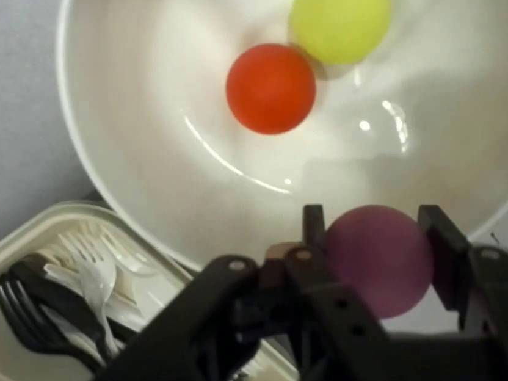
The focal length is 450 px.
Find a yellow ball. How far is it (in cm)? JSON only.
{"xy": [341, 12], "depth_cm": 17.1}
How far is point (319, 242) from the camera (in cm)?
13.7
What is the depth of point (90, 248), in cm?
25.9
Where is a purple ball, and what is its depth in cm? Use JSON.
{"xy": [378, 264], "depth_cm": 14.0}
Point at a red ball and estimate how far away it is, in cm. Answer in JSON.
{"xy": [270, 88], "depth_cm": 18.6}
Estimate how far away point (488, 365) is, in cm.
8.8
